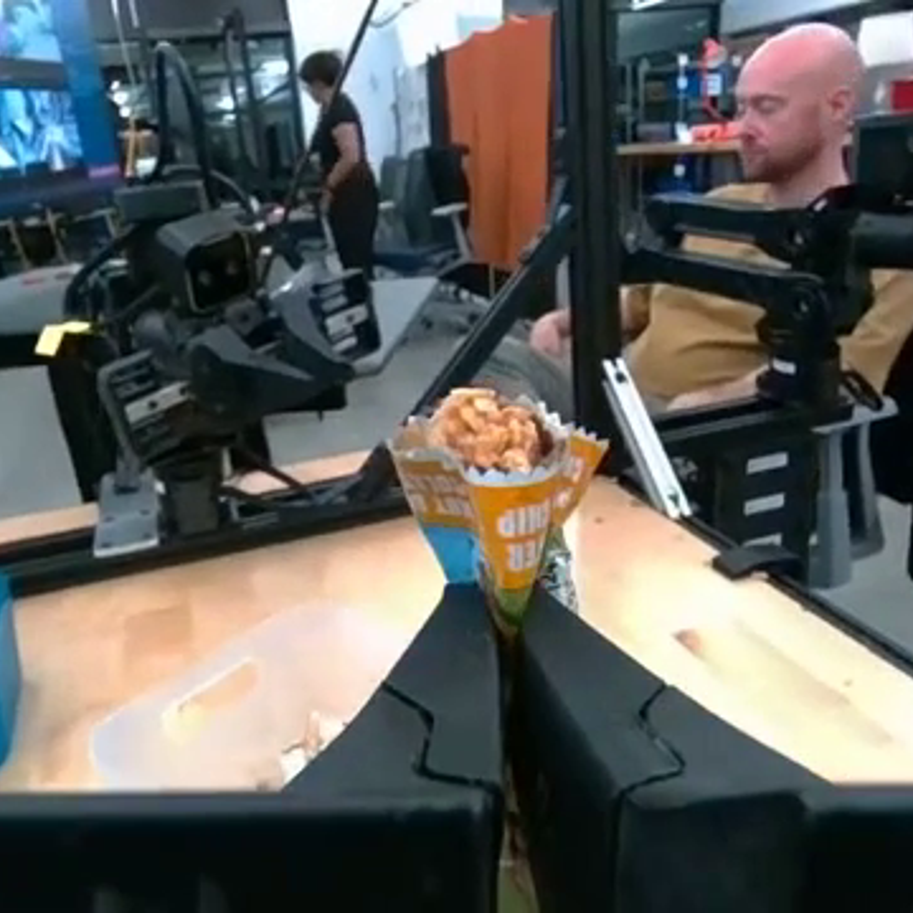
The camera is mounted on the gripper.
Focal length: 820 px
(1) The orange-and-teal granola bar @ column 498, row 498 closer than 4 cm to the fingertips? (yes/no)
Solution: yes
